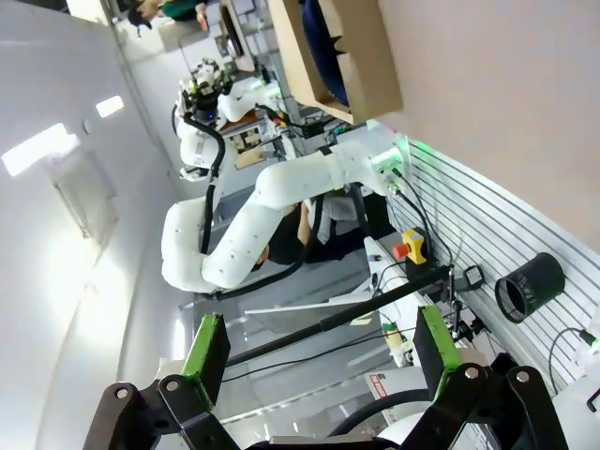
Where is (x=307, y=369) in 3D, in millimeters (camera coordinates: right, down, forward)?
(74, 1355, 3208)

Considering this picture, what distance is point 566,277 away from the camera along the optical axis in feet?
1.381

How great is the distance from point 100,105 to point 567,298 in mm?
4672

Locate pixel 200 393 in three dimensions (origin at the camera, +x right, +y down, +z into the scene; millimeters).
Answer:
(-29, 47, 91)

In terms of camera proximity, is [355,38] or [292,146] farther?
[292,146]

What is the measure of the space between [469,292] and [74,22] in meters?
5.203

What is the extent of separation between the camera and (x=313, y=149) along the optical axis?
8.984ft

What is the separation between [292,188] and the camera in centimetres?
82.8

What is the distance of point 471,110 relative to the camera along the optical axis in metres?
0.333

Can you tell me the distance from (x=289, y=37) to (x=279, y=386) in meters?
3.171

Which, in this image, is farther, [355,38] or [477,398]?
[355,38]

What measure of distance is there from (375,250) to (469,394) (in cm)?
106.7

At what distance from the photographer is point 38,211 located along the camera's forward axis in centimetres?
208.6

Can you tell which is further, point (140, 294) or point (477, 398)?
point (140, 294)

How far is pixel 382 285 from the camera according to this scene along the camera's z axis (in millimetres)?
1130

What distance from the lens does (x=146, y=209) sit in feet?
14.056

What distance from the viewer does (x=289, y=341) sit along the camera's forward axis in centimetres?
62.6

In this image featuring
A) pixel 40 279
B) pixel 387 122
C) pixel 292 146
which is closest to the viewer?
pixel 387 122

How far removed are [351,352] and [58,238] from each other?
9.410ft

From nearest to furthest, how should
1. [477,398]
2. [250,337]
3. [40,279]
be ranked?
[477,398] → [40,279] → [250,337]

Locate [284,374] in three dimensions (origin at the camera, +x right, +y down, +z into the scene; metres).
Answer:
(-0.151, 1.421, 3.237)

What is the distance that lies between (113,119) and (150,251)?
190.1 cm

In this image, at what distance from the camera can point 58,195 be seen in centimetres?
241.5
